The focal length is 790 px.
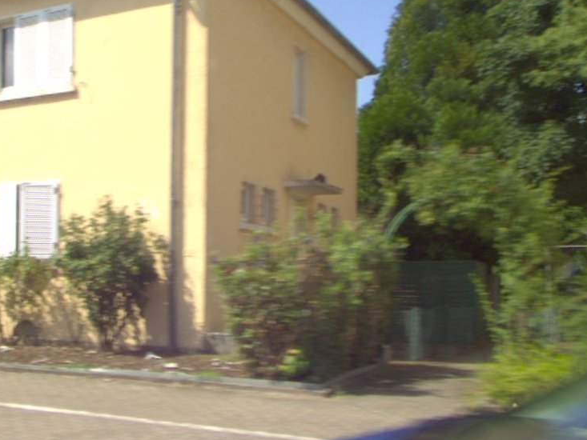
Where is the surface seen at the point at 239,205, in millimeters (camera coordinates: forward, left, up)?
(13121, 932, 242)

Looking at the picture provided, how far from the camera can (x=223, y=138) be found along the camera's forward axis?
41.3 feet

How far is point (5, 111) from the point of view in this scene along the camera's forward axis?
13.4 m

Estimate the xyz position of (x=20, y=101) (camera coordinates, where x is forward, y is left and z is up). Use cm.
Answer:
(1329, 477, 203)

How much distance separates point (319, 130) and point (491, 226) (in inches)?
278

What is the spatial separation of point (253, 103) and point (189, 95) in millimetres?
1875

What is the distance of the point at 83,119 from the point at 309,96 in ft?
17.5

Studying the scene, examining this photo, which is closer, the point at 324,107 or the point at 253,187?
the point at 253,187

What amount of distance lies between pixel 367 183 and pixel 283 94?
7.32m

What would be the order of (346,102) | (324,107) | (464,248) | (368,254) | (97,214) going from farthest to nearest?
(464,248), (346,102), (324,107), (97,214), (368,254)

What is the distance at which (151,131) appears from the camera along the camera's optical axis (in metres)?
12.3

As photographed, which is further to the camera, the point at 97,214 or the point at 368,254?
the point at 97,214

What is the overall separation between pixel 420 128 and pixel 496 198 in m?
11.2

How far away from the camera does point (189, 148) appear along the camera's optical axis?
1208cm

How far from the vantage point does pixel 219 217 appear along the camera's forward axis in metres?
12.4

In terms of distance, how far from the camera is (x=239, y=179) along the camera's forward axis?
13.2 m

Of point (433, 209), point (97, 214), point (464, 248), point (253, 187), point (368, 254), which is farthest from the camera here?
point (464, 248)

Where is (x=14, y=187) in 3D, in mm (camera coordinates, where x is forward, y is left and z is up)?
(12845, 4726, 562)

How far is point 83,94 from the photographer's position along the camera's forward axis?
12857 mm

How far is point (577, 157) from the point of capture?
1976 cm

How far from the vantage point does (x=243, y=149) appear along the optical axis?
13337mm

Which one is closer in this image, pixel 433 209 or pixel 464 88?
pixel 433 209

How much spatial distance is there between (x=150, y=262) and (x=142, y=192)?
1228mm
